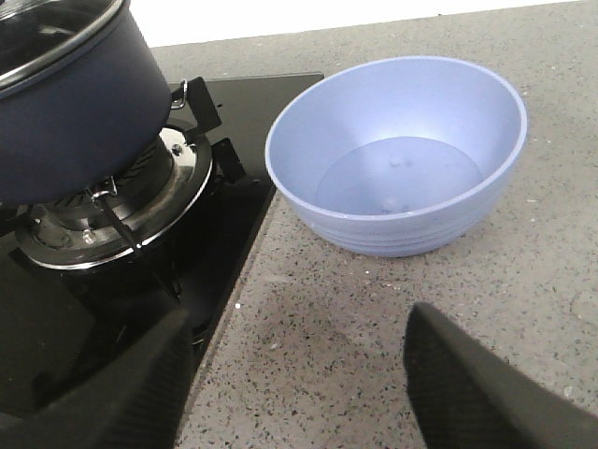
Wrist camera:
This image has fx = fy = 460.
| shallower of pixel (256, 333) and pixel (89, 215) | pixel (256, 333) |
| pixel (111, 322) depth estimate | 30 cm |
| pixel (361, 224) distance from lens | 22 cm |
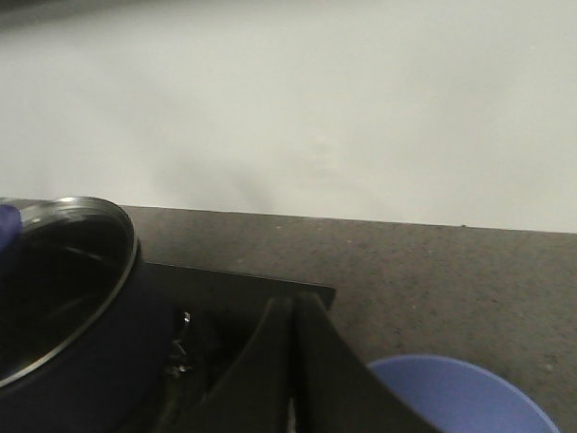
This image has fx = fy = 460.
| shallower of pixel (54, 191) and pixel (351, 23) | pixel (351, 23) |
| pixel (539, 261) depth estimate | 41 cm |
| pixel (516, 271) distance from lens | 41 cm |
